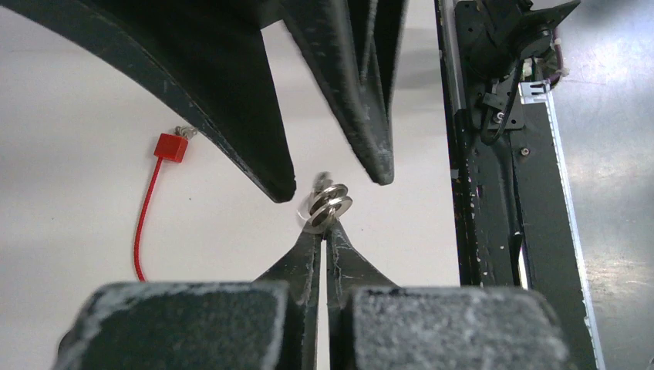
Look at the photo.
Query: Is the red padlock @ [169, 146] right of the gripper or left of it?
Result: Left
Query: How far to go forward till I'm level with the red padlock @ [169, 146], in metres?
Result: About 0.227 m
